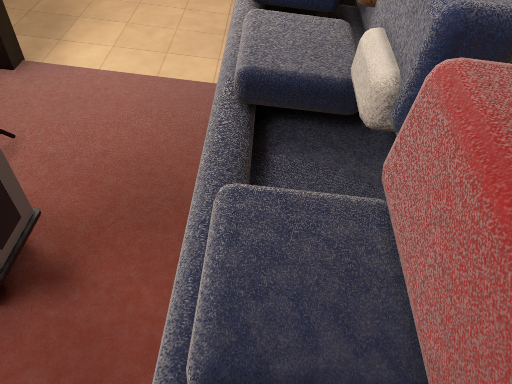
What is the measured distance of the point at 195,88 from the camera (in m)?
2.368

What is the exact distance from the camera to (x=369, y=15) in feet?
6.459

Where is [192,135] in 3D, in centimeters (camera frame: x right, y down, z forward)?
(-34.4, -30.6, 207.6)

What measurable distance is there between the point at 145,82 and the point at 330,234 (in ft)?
6.259

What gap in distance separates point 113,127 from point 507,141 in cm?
191.6

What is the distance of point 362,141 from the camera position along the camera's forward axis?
1.457 m

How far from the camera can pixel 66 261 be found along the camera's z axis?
1.506 m

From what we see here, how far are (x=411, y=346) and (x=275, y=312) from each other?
9.70 inches

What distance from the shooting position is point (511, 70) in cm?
63.4

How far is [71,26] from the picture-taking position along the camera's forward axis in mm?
2742

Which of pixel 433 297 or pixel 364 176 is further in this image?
pixel 364 176

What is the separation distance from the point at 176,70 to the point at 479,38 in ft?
6.712

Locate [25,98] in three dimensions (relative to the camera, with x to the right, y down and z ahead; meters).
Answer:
(-1.286, -0.522, 2.136)

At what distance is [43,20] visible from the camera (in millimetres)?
2757

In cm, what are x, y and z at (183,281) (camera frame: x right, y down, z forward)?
(-16.4, 20.3, 86.6)

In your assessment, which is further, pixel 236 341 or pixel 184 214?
pixel 184 214

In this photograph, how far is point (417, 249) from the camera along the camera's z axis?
25.22 inches

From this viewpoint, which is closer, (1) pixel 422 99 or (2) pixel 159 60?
(1) pixel 422 99

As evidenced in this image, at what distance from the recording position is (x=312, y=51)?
4.417 ft

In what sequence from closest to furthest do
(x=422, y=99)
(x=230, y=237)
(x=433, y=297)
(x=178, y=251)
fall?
(x=433, y=297), (x=422, y=99), (x=230, y=237), (x=178, y=251)

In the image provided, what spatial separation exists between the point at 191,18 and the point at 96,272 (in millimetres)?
2274

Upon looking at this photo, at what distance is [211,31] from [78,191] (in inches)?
68.96

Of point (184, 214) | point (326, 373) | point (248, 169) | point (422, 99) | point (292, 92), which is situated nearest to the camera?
point (326, 373)
